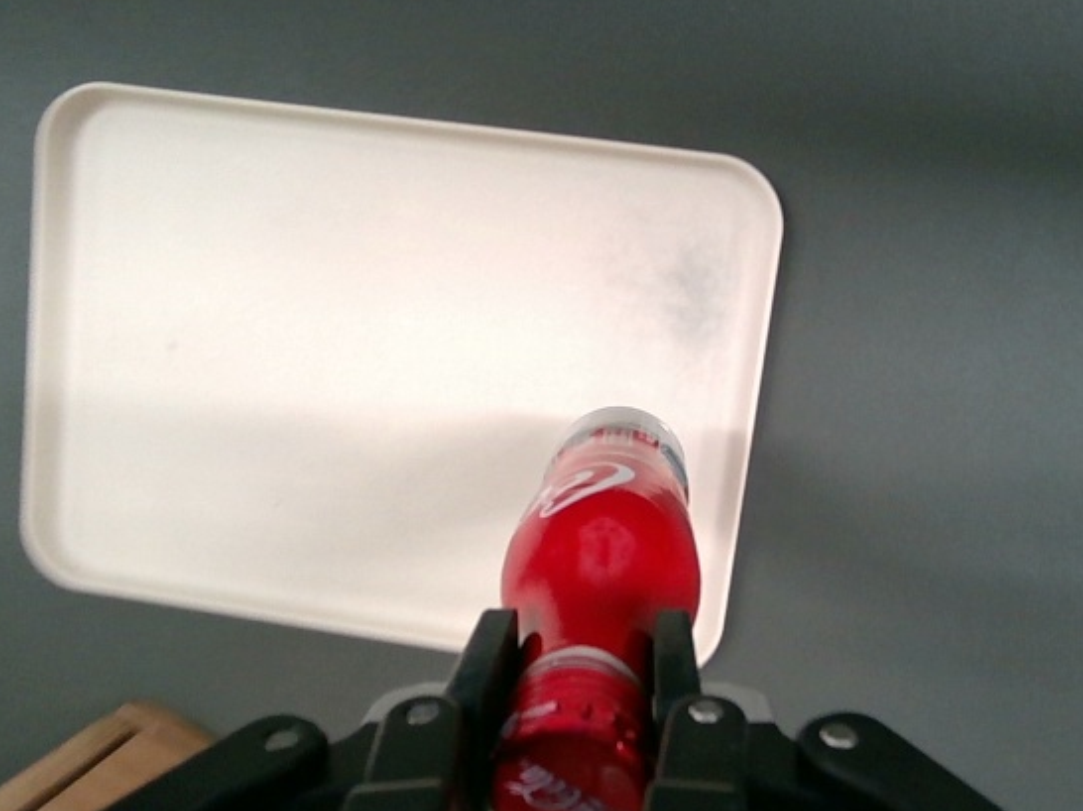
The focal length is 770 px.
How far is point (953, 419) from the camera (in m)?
0.382
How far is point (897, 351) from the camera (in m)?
0.380
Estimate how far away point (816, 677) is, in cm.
40.1
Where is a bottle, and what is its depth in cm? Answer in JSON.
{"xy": [601, 554], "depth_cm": 16.6}
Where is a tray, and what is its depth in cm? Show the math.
Position in the image: (324, 330)
Opposite edges: (30, 337), (753, 422)
Apparent span = √((753 - 30)² + (422 - 337)²) = 728 px
True span ≈ 38.5 cm
Distance = focal length × true span / apparent span = 770 × 38.5 / 728 = 40.7 cm
